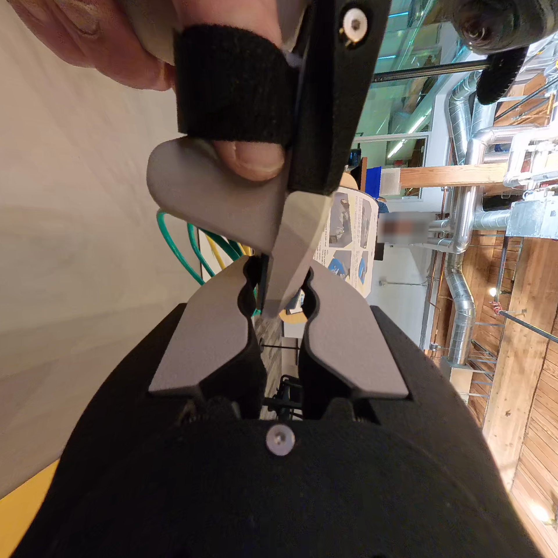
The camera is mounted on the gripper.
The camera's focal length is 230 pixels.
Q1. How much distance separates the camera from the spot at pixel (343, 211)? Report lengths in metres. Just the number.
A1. 0.6

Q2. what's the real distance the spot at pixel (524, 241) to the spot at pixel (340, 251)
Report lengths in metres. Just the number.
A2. 3.3

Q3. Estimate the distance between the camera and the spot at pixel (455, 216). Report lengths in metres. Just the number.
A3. 2.9

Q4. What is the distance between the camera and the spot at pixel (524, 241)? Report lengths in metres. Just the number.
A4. 2.6

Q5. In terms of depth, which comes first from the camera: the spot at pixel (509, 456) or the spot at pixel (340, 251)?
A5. spot at pixel (340, 251)

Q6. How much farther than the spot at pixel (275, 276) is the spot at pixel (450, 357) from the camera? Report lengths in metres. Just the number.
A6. 3.1

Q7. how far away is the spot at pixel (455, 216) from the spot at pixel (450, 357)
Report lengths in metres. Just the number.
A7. 1.9

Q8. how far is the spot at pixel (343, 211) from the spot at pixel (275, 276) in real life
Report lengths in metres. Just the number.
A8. 0.5

